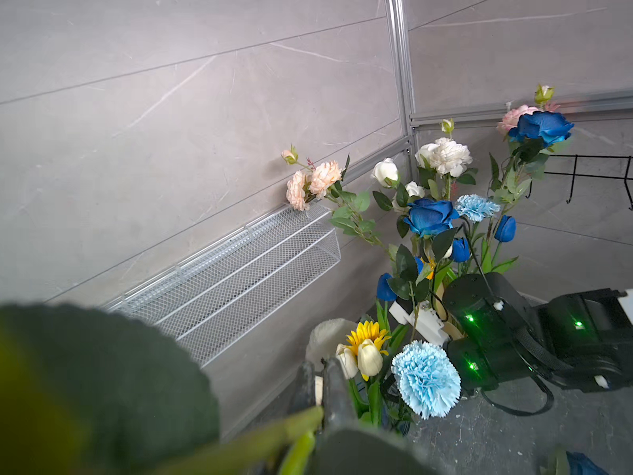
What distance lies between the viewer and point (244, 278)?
23.54 inches

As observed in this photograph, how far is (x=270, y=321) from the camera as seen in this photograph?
699 mm

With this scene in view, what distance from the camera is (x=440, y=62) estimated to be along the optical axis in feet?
2.19

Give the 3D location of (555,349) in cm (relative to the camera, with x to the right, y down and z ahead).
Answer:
(25.2, 11.0, 28.0)

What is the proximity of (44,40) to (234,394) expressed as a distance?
0.72m

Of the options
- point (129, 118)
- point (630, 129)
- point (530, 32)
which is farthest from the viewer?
point (530, 32)

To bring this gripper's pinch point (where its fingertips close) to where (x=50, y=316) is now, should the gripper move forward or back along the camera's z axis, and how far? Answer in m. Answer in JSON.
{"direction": "back", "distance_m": 0.043}

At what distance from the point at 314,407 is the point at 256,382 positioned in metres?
0.73

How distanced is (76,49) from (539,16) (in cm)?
80.0

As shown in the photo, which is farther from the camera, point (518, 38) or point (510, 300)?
point (518, 38)

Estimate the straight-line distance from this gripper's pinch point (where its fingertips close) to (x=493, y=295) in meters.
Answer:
0.27

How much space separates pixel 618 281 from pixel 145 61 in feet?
3.41

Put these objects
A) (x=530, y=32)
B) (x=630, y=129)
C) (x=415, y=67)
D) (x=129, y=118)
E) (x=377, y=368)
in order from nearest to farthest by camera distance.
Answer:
(x=377, y=368) < (x=129, y=118) < (x=630, y=129) < (x=530, y=32) < (x=415, y=67)

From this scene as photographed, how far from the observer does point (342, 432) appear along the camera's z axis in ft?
0.21

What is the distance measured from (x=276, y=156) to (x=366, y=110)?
0.29m

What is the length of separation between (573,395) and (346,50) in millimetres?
846

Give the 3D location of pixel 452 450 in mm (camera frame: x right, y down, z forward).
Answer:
(260, 381, 518)

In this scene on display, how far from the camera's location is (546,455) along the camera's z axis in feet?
1.56

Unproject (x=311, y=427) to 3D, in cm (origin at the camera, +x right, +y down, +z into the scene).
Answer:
(-0.1, 4.4, 6.8)

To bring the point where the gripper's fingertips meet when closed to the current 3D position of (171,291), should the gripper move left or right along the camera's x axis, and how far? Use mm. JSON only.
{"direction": "left", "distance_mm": 277}

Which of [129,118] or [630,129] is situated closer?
[129,118]

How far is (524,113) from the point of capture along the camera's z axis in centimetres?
44.9

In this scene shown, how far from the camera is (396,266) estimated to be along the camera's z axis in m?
0.39

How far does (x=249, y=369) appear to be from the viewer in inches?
27.34

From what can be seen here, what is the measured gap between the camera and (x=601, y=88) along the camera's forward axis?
0.47 meters

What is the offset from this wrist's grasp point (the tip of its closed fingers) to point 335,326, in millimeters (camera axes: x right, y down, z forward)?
(39, 126, 465)

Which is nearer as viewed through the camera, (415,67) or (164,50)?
(164,50)
